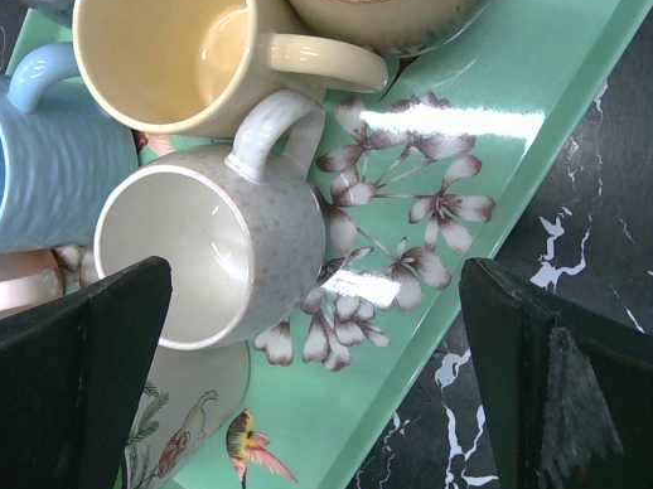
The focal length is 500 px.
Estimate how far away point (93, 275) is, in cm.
32.2
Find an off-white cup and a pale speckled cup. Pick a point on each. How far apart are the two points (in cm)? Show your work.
Off-white cup: at (187, 35), depth ≈ 25.5 cm
Pale speckled cup: at (223, 255), depth ≈ 28.7 cm
Offset in the image plane ≈ 11.7 cm
Depth offset = 28.7 − 25.5 = 3.2 cm
Distance = √(offset in the image plane² + depth offset²) = √(11.7² + 3.2²) = 12.1 cm
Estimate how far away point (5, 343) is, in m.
0.078
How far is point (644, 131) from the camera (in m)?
0.236
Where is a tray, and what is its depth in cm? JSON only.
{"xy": [518, 80], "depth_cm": 24.4}
